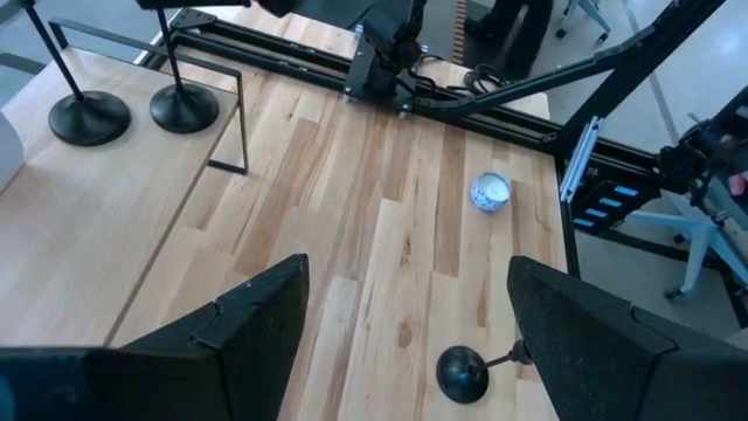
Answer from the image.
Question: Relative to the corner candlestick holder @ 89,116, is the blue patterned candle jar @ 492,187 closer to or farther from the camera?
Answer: Farther

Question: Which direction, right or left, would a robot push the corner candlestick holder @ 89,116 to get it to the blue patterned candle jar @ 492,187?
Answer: Right

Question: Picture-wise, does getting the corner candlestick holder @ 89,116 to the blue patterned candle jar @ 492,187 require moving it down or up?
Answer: Down

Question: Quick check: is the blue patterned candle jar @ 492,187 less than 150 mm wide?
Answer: Yep

